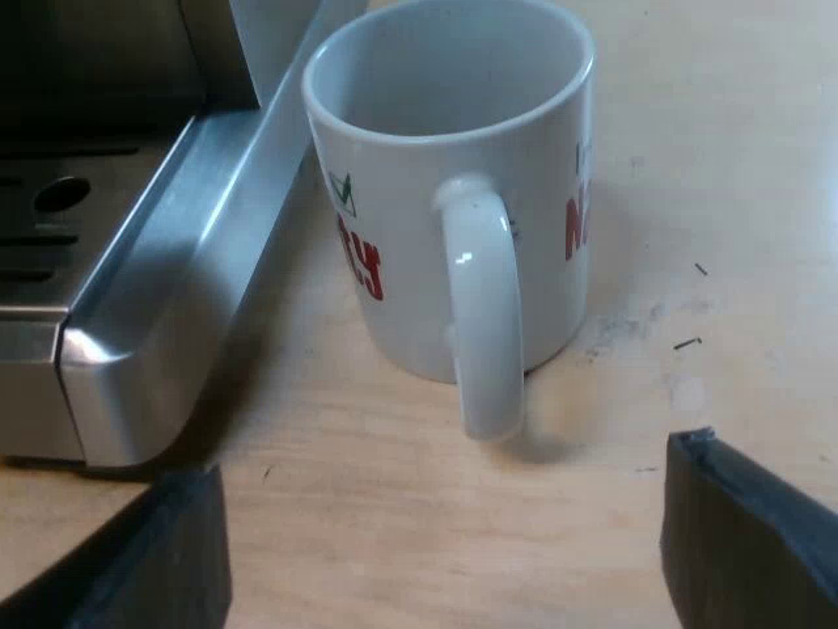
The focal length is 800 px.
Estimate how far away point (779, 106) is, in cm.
36.3
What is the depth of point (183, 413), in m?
0.245
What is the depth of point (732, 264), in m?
0.297
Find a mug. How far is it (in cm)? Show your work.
Location: (449, 105)
Opposite edges: (337, 220), (589, 220)
Apparent size = 589 − 337 = 252 px
Physical size ≈ 7.7 cm
Depth = focal length × physical size / apparent size = 800 × 7.7 / 252 = 24.4 cm
